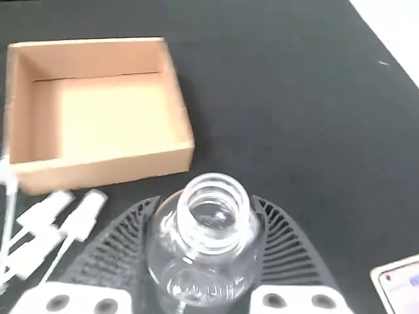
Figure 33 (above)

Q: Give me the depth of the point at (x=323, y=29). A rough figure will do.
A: 423 mm
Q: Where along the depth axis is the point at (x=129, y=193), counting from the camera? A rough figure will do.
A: 287 mm
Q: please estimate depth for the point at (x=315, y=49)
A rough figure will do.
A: 402 mm
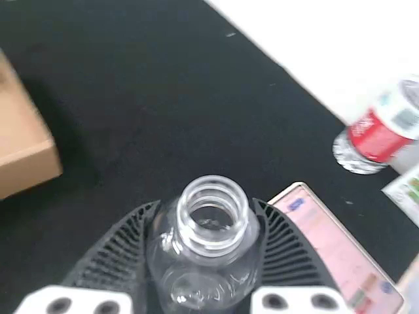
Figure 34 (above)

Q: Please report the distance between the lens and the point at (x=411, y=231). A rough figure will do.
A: 387 mm
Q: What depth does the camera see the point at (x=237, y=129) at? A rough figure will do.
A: 387 mm
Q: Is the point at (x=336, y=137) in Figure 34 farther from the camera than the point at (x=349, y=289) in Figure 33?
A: Yes
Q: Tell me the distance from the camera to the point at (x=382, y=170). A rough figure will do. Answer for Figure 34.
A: 418 mm
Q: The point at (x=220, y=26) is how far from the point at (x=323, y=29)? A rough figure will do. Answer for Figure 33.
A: 149 mm
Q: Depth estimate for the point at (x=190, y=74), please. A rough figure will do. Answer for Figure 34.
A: 411 mm
